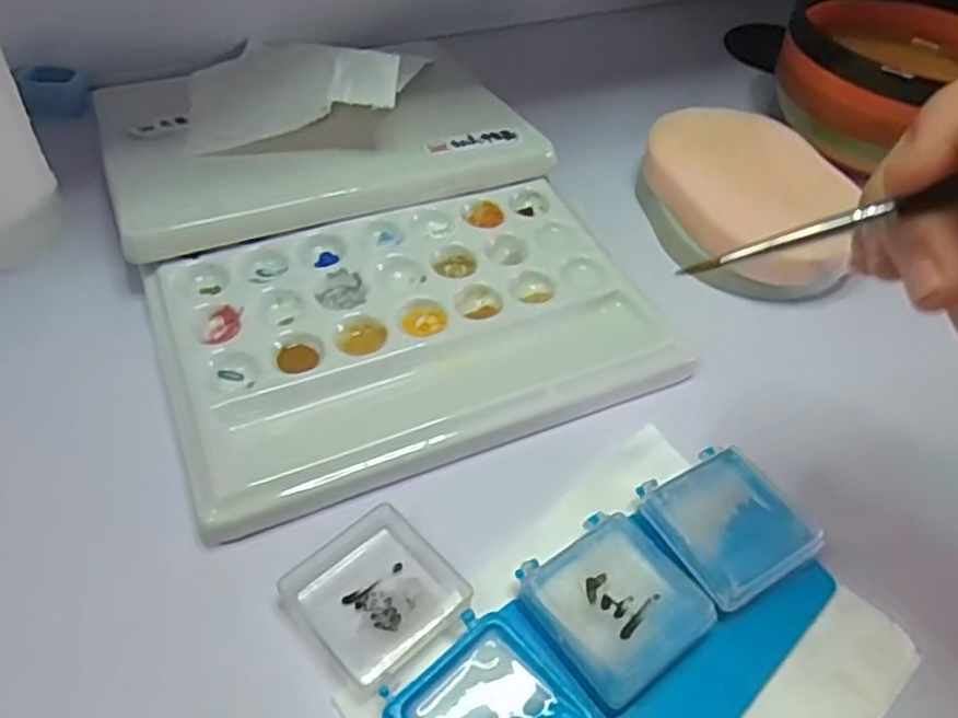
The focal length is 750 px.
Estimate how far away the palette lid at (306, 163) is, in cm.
34.6
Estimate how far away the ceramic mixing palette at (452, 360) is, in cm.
28.4
